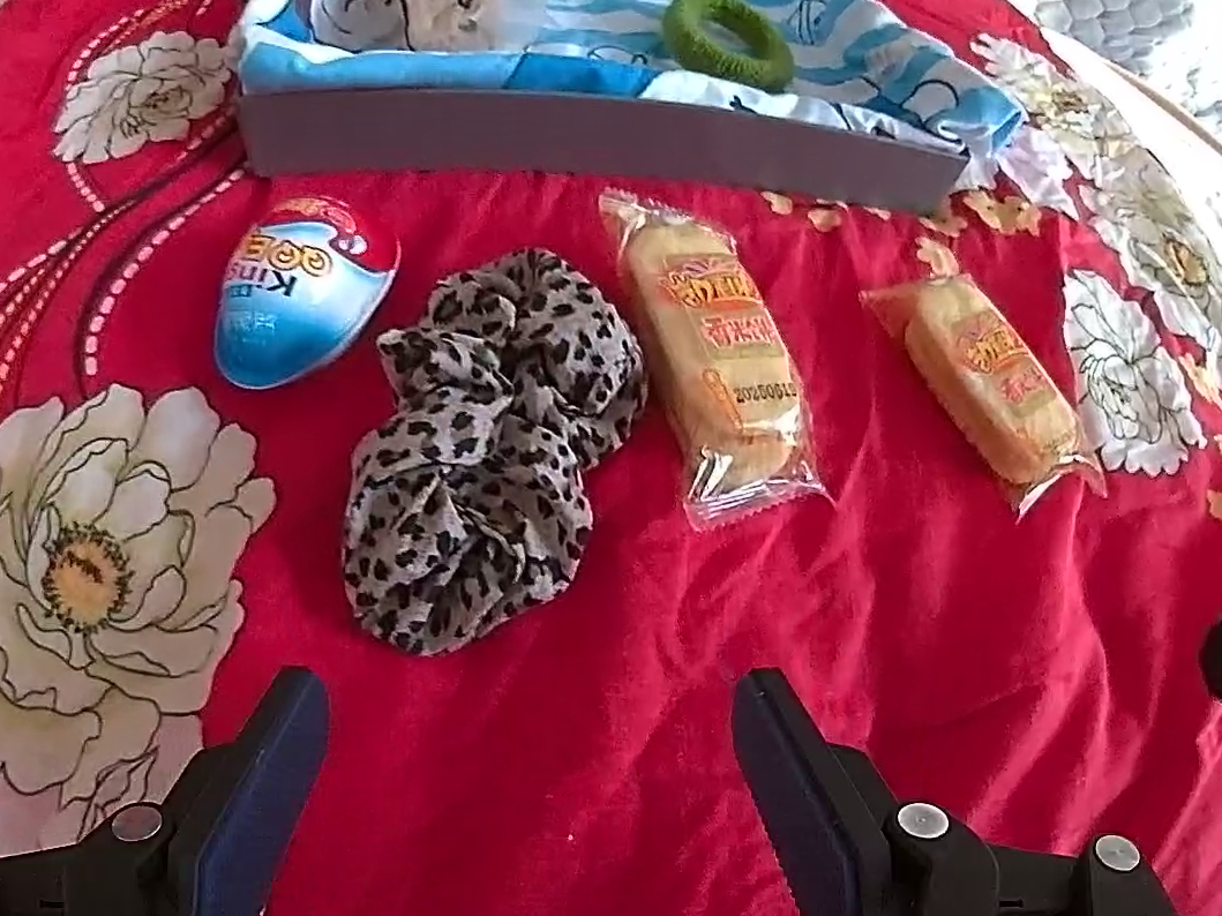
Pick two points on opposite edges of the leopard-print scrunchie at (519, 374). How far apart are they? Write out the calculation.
Actual size ≈ 11.4 cm
Opposite edges: (398, 646), (558, 257)
Size in the image = sqrt((558 - 398)^2 + (646 - 257)^2) = 421 px
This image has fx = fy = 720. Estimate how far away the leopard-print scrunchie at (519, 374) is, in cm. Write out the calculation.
Distance = focal length * actual size / size in the image = 720 * 11.4 / 421 = 19.5 cm
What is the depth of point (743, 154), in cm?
24.4
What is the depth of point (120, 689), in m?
0.160
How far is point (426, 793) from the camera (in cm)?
15.9
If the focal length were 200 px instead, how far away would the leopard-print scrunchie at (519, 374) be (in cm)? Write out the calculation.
Distance = focal length * actual size / size in the image = 200 * 11.4 / 421 = 5.4 cm
